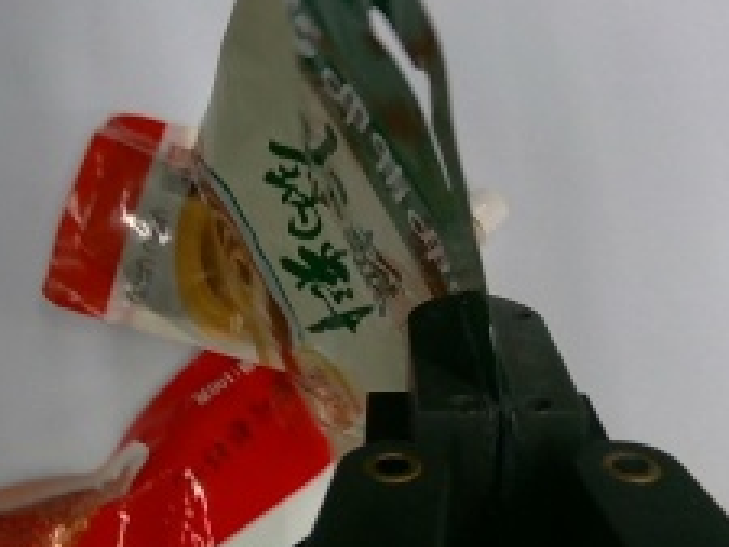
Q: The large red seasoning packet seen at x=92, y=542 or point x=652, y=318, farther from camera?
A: Point x=652, y=318
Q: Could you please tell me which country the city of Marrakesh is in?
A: Marrakesh is in Morocco.
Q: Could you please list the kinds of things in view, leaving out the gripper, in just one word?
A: Packets
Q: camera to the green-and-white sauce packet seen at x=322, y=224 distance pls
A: Around 5.0 in
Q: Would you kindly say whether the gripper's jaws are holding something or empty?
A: Holding a packet
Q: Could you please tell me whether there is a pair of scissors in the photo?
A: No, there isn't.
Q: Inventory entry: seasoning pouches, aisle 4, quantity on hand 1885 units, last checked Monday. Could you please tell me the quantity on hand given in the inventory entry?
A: The quantity on hand is 1885 units.
